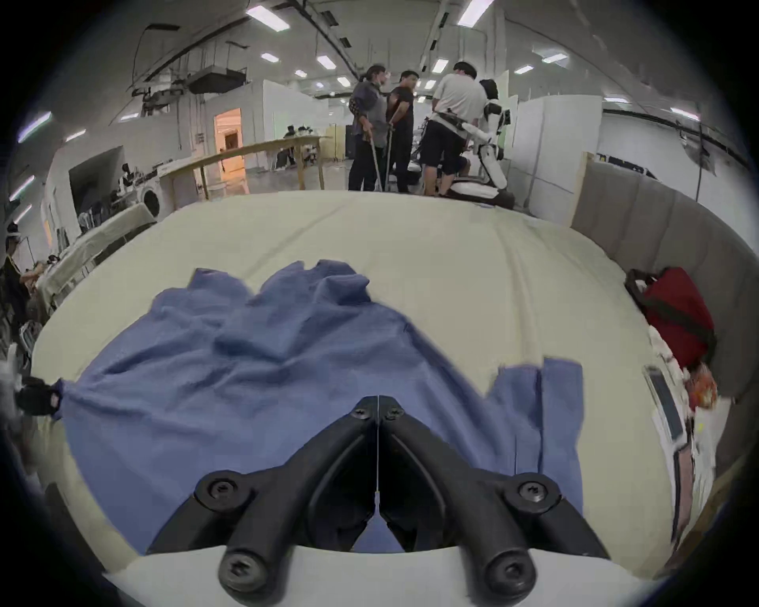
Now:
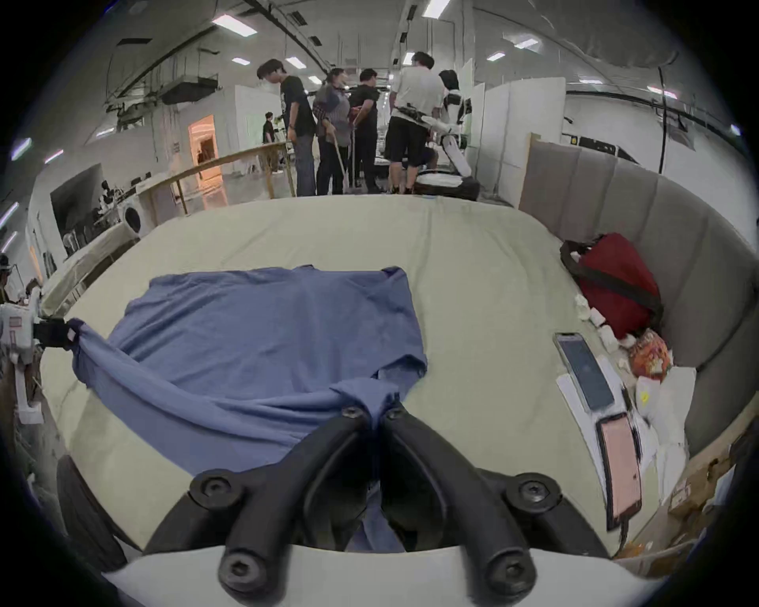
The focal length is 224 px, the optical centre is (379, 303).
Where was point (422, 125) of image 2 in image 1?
[459, 133]
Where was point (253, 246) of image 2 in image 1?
[302, 238]
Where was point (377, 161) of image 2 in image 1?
[410, 166]
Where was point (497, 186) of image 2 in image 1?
[528, 201]
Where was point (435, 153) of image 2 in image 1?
[468, 163]
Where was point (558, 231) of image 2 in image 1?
[615, 256]
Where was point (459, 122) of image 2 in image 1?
[498, 133]
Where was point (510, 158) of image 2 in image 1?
[543, 173]
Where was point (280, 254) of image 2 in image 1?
[346, 252]
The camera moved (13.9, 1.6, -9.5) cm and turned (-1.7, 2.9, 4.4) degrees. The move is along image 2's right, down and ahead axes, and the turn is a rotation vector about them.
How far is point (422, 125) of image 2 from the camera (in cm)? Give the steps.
Same point in image 1: (459, 133)
Lens distortion: too large to triangulate
Estimated depth ≈ 165.5 cm
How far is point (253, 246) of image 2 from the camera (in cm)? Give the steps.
Same point in image 1: (302, 238)
Lens distortion: too large to triangulate
Estimated depth ≈ 51.3 cm
